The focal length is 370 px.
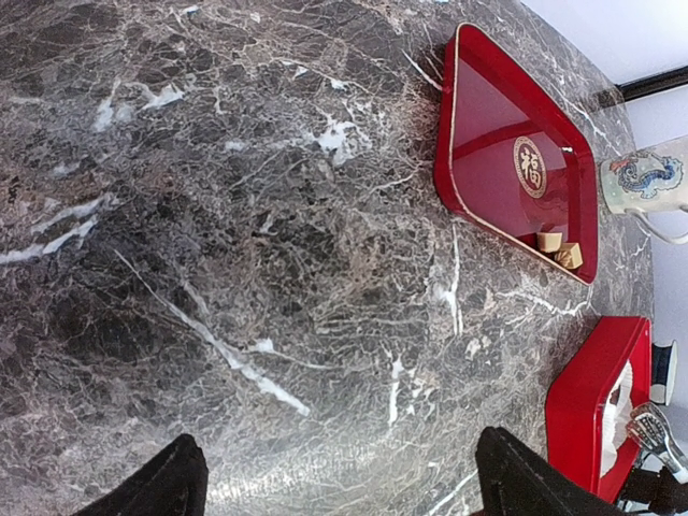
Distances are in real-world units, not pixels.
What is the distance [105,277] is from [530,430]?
0.332m

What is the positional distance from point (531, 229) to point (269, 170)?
22.1cm

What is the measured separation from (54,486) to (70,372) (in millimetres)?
57

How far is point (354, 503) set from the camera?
0.180 m

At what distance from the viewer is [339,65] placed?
0.195 meters

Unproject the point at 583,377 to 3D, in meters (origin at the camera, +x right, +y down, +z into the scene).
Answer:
(0.227, 0.108, 0.273)

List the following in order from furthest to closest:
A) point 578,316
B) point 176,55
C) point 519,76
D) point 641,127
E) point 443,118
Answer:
point 641,127 → point 578,316 → point 519,76 → point 443,118 → point 176,55

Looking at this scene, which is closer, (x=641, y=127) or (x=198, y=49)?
(x=198, y=49)

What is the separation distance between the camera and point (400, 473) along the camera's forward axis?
0.196 meters

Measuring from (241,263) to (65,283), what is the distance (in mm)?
79

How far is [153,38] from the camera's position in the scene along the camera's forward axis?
0.468 ft

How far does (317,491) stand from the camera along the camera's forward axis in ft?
0.556

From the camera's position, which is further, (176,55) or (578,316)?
(578,316)

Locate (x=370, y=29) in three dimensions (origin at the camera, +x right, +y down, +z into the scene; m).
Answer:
(0.023, -0.150, 0.209)

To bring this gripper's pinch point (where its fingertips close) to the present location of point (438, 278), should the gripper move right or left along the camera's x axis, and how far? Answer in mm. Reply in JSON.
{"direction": "right", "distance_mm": 60}

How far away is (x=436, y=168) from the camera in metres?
0.217

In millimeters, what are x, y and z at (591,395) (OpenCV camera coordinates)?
(221, 116, 249)

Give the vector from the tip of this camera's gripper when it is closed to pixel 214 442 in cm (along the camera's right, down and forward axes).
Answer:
(-5.7, 2.9, 5.5)

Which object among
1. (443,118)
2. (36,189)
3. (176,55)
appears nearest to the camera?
(36,189)

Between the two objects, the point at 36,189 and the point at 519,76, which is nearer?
the point at 36,189

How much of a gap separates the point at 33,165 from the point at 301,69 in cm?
14.2

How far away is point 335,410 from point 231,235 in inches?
3.97

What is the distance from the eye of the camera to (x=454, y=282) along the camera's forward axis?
0.741 ft

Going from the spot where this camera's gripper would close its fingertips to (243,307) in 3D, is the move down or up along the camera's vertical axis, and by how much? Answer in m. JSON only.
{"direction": "up", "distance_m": 0.032}

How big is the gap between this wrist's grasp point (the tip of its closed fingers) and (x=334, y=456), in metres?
0.098

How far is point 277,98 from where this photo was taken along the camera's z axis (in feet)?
0.572

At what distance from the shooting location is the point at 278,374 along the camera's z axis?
166mm
